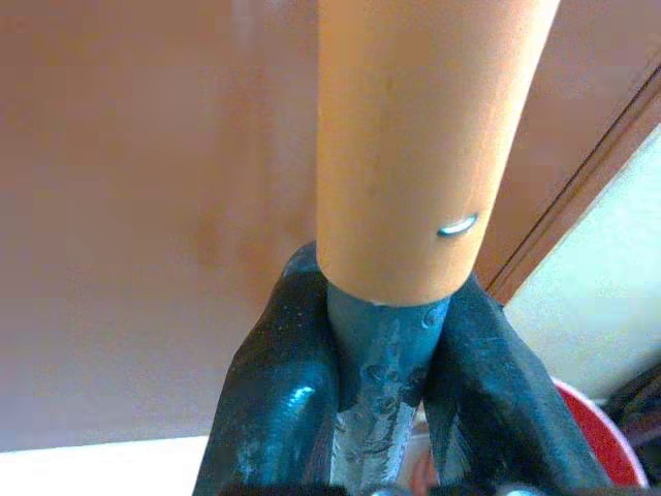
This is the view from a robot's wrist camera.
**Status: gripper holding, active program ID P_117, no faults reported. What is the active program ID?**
P_117

**Please tell me the depth of the point at pixel (412,133) as seen from the camera.**
about 0.057 meters

**From this vantage point, how far off is the spot at (232,98)?**
about 0.314 meters

**From the camera, how far is the spot at (581,312)?**
about 0.701 meters

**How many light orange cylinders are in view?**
There is one light orange cylinder.

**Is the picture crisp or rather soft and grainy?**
It is rather soft and grainy.

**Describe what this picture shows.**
A light orange cylinder with a dark grey end sits between two dark gripper fingers, with a brown surface behind it and a curved red object at the lower right.

